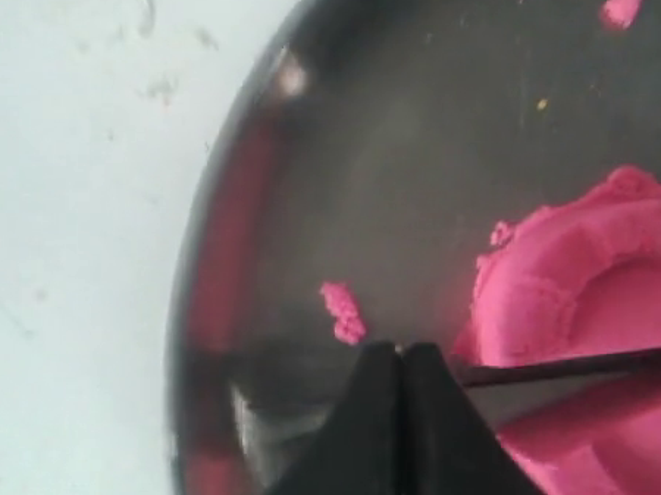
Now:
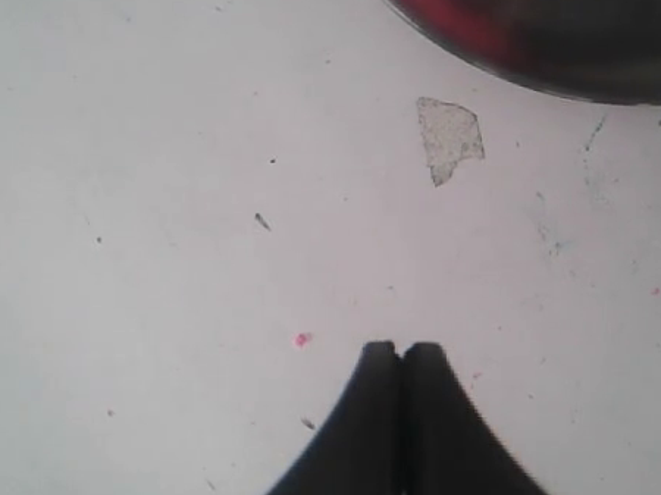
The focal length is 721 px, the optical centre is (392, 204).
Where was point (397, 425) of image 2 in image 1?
on the gripper
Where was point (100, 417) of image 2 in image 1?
out of view
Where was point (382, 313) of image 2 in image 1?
out of view
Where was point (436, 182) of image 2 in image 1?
out of view
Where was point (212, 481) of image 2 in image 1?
out of view
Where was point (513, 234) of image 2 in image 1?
out of view
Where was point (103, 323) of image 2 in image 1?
out of view
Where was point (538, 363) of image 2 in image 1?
out of view
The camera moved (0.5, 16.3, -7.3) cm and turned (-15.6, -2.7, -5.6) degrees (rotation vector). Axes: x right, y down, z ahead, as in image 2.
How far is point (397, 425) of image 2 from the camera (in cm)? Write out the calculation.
Same point in image 1: it moves with the camera, so can't triangulate
Estimated depth ≈ 9.0 cm
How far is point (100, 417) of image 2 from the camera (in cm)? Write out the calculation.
Same point in image 1: out of view, so can't triangulate
Estimated depth ≈ 25.9 cm
